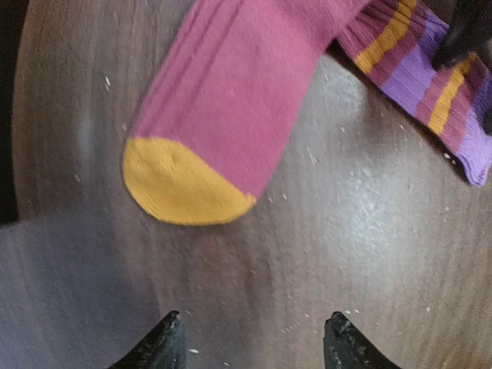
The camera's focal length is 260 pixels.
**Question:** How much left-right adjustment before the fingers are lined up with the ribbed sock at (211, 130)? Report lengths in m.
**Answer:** Left: 0.018 metres.

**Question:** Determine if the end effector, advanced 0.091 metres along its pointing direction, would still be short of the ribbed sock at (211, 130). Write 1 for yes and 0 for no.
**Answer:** 0

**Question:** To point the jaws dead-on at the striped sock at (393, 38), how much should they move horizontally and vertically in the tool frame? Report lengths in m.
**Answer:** Right: 0.074 metres, up: 0.117 metres.

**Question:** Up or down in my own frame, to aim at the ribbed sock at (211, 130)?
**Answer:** Up.

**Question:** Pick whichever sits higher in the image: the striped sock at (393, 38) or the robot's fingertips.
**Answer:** The striped sock at (393, 38).

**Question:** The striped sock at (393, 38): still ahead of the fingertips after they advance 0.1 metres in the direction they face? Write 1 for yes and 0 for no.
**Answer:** 0

